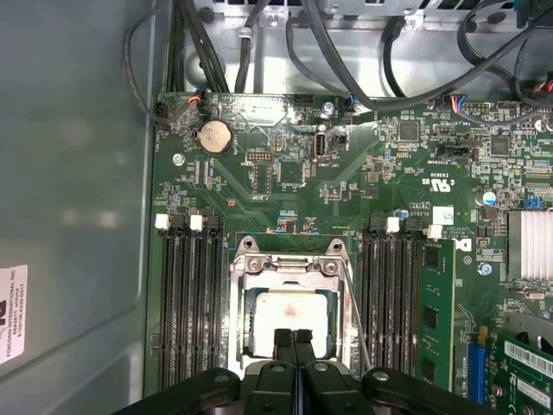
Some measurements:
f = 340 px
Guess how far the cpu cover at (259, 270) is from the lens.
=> 20.9 cm, roughly.
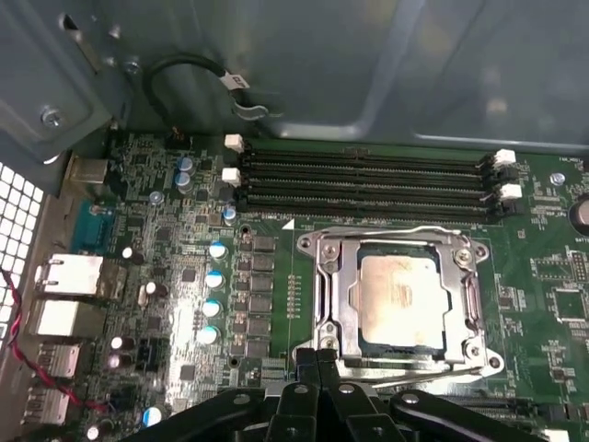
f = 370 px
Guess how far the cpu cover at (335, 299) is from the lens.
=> 17.9 cm, roughly.
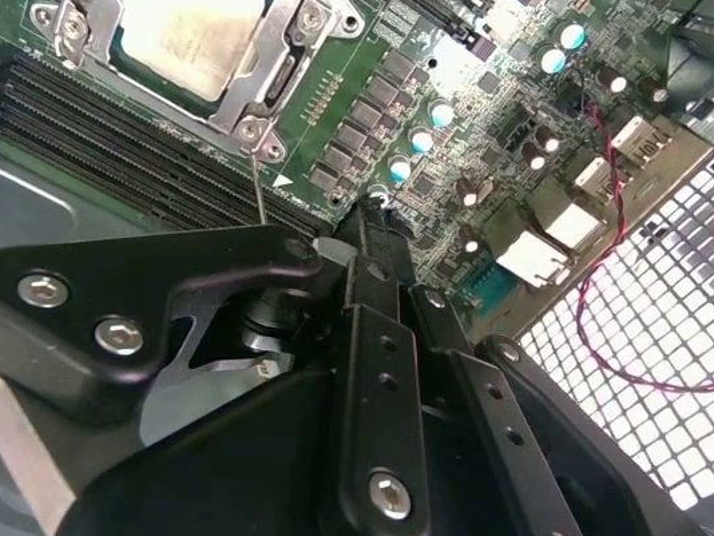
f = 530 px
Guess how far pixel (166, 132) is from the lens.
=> 20.5 cm, roughly.
